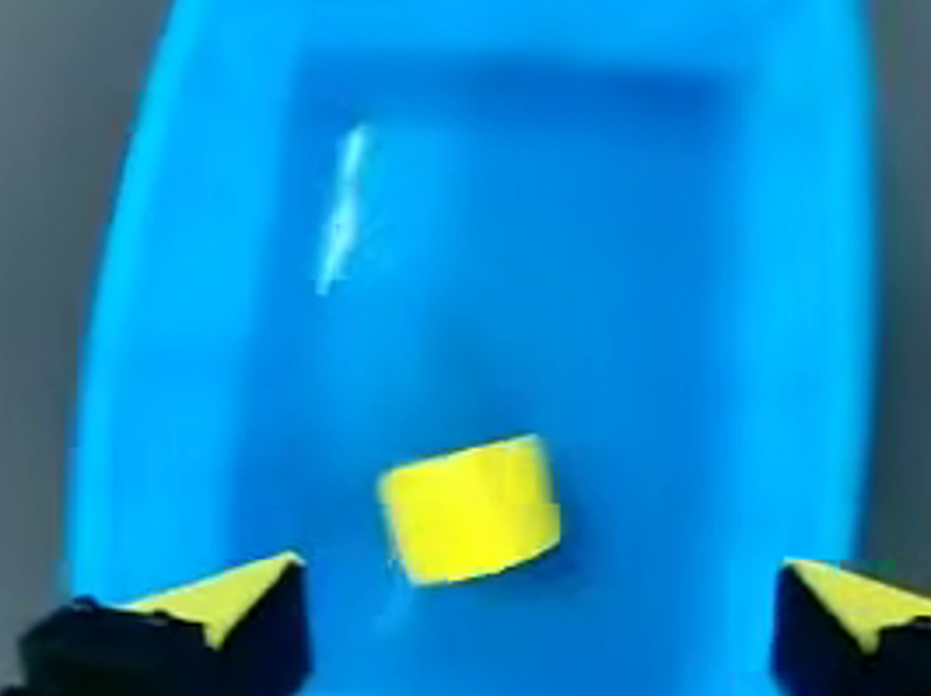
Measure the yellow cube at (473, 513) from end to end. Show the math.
True span ~ 3.9 cm
Endpoints: (393, 533), (550, 494)
Span in pixels = sqrt((550 - 393)**2 + (533 - 494)**2) = 162 px
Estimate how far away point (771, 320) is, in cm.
18.7
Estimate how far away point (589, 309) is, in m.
0.22
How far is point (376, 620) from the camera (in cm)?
20.0
